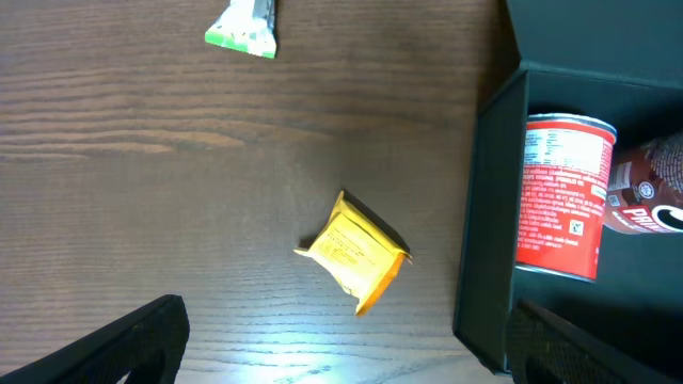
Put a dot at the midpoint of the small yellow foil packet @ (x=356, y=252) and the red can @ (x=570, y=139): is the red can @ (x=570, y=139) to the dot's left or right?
Right.
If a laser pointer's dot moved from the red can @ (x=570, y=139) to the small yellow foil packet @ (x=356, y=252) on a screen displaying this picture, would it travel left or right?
Left.
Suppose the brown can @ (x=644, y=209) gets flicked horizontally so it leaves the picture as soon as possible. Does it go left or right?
Right.
